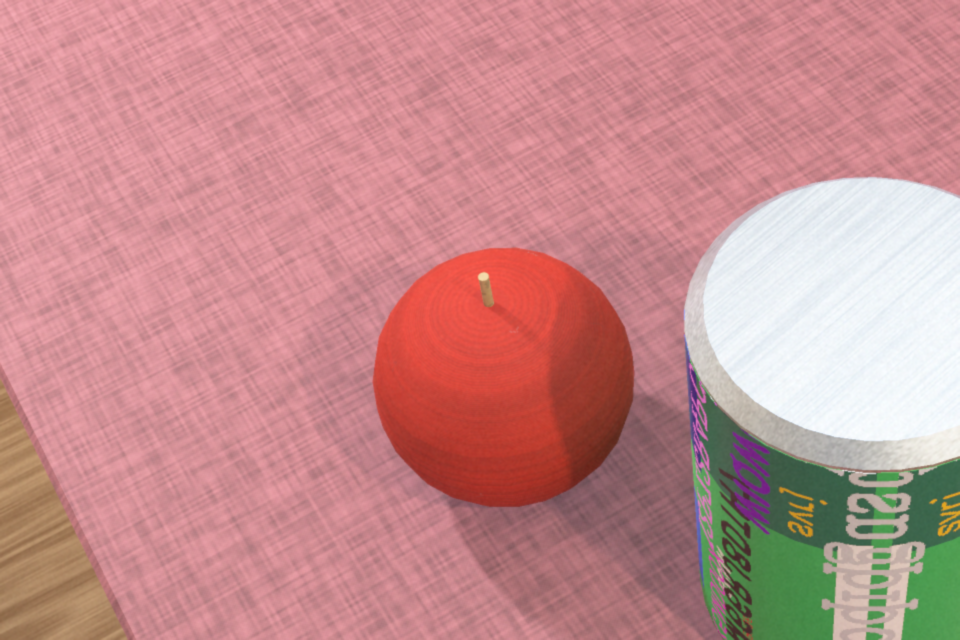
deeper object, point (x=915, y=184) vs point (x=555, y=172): point (x=555, y=172)
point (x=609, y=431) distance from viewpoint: 17.4 inches
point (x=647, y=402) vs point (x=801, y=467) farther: point (x=647, y=402)
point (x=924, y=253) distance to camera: 14.3 inches
